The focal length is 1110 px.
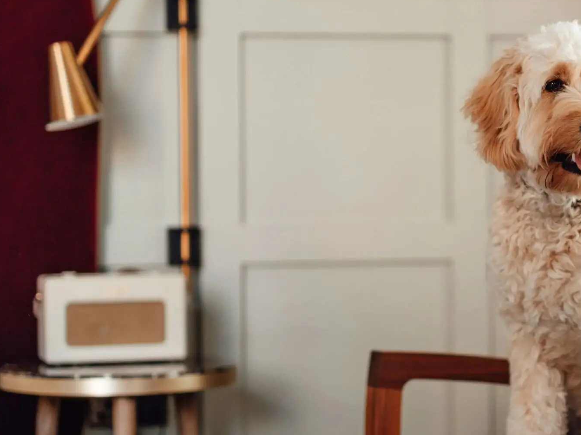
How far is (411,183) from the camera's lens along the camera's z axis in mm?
2983

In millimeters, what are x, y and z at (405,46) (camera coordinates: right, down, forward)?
(310, -460, 2997)

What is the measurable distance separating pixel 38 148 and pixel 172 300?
1.83 feet

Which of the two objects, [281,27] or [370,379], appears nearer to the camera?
[370,379]

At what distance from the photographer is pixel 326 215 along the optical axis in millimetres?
2962

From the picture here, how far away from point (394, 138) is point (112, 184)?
29.5 inches

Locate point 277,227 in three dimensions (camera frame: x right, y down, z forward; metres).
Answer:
(-0.03, 0.03, 2.93)

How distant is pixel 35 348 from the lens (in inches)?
112

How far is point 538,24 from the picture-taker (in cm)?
300

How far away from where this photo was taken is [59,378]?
238 centimetres

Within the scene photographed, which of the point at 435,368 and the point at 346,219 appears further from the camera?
the point at 346,219

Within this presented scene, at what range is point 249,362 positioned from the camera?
2922 mm

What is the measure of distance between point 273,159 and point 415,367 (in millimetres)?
972

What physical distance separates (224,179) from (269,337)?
16.9 inches

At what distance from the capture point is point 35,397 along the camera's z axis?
2.78 meters

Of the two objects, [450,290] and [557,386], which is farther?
[450,290]

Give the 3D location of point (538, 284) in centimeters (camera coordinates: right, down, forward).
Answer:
(42, 11, 187)

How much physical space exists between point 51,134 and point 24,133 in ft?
0.21

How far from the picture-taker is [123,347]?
2.60 metres

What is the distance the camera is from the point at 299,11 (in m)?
2.96

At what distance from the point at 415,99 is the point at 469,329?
0.64 meters
